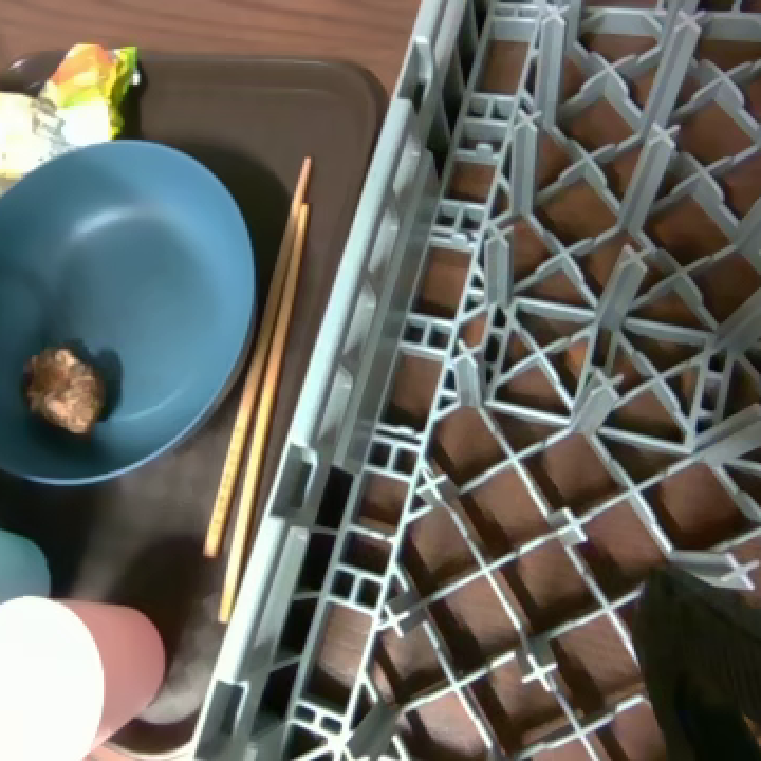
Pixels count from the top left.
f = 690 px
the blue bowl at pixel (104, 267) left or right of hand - Left.
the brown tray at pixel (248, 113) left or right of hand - Left.
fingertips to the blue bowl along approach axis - 36 centimetres.
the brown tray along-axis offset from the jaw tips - 40 centimetres.
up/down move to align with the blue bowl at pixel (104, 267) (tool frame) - Down: 5 centimetres.
